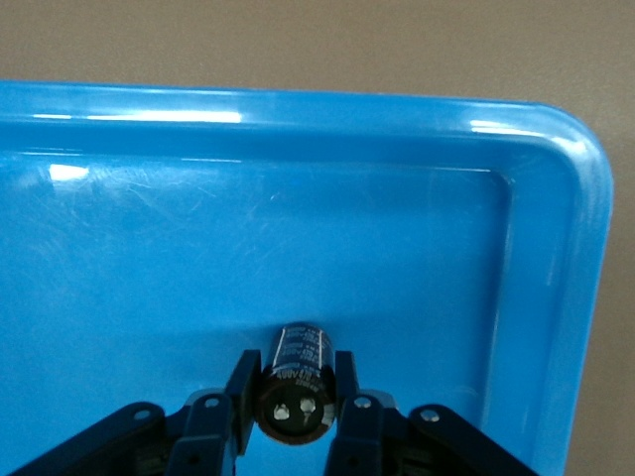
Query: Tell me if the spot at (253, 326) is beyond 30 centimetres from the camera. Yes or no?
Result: no
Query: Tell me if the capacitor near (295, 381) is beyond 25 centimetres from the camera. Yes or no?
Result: no
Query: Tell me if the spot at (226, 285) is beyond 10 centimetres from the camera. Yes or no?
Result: yes
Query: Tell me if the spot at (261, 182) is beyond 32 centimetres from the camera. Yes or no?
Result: no
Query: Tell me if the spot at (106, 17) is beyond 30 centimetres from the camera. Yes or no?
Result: no
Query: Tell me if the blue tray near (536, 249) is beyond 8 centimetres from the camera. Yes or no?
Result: yes
